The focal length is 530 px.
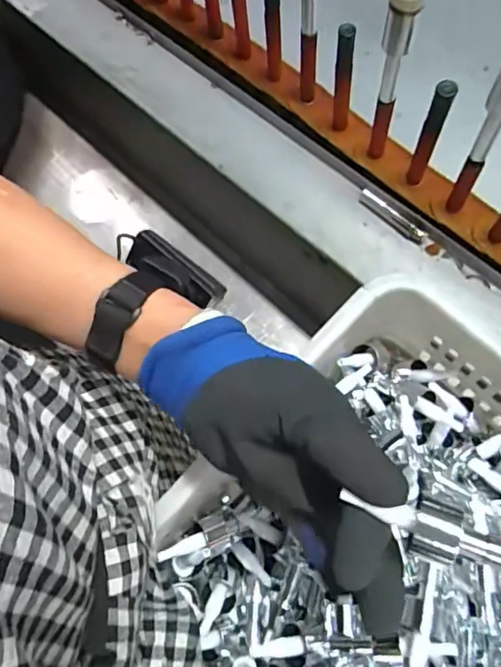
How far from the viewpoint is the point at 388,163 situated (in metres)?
0.57

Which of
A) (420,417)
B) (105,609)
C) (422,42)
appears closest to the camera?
(105,609)

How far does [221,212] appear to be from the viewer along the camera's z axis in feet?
2.46

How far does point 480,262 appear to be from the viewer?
0.54 meters

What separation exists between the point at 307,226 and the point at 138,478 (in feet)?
1.13

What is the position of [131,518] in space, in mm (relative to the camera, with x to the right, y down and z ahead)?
(-71, 109, 320)

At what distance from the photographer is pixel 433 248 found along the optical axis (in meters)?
0.55

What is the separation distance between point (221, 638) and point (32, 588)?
0.951 ft

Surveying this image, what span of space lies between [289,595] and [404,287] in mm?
263

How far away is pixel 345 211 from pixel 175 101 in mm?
253

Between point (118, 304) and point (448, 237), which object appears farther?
point (448, 237)

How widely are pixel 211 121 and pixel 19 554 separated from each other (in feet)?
1.81

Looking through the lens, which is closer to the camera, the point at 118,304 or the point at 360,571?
the point at 360,571

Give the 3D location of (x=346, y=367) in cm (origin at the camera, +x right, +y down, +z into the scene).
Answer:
(8.6, 2.9, 48.2)

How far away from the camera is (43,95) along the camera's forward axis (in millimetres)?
854

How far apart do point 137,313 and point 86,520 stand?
4.67 inches

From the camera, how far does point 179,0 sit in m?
0.66

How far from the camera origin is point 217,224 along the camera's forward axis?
2.502ft

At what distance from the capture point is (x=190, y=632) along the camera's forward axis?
0.36 metres

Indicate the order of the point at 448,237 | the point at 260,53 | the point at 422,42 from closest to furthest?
the point at 448,237, the point at 260,53, the point at 422,42

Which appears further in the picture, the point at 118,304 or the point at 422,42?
the point at 422,42

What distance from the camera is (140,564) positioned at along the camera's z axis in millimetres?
323

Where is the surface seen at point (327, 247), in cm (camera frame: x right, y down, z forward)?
(8.4, -9.5, 57.4)
